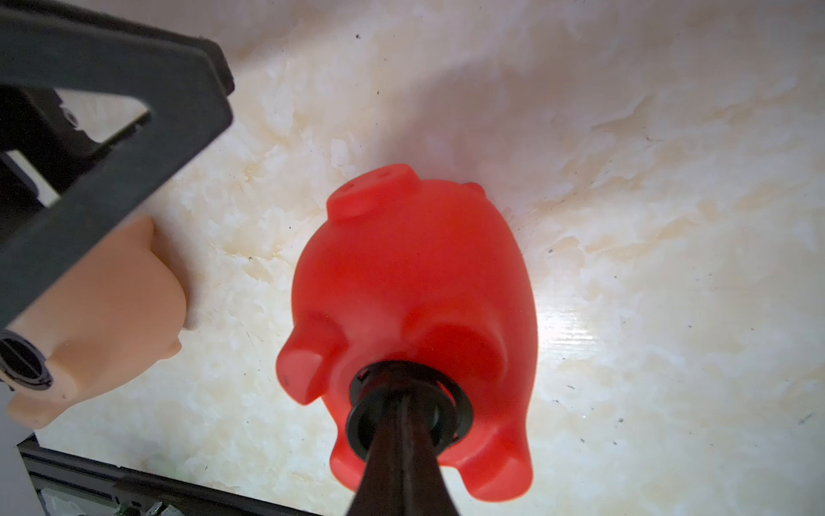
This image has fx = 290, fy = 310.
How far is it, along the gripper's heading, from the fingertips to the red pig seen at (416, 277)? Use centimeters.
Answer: 1.4 centimetres
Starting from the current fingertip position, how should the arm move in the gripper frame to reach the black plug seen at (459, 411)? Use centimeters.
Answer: 1.8 centimetres right; 0.3 centimetres up; 0.1 centimetres back
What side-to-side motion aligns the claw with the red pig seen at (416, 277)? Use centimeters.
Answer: 0.4 centimetres right
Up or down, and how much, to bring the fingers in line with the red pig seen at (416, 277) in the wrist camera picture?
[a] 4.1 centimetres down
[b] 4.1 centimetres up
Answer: b
